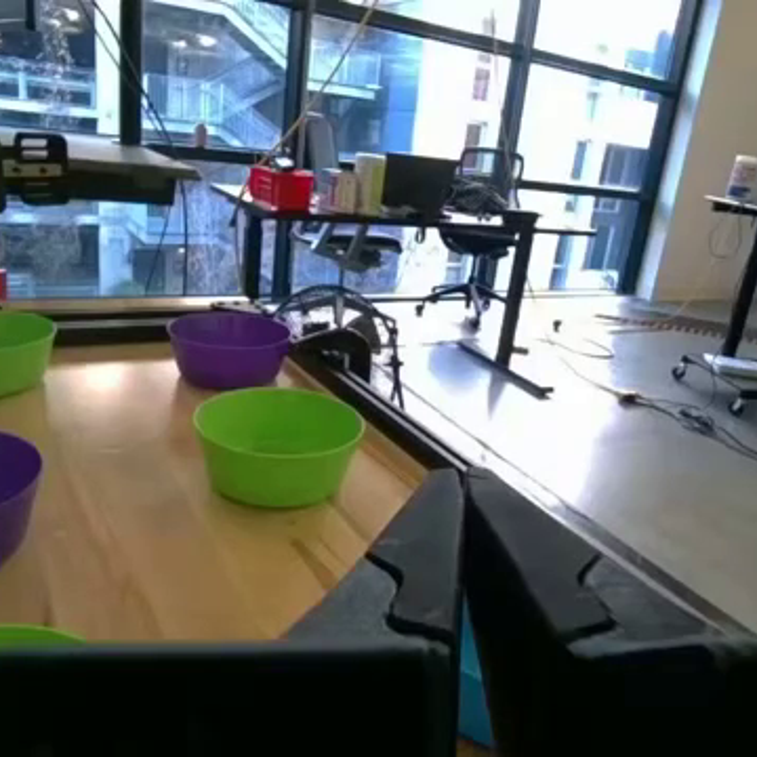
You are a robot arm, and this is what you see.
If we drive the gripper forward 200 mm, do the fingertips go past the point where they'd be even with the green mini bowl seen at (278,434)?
No

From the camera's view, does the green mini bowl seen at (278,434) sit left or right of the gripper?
Left

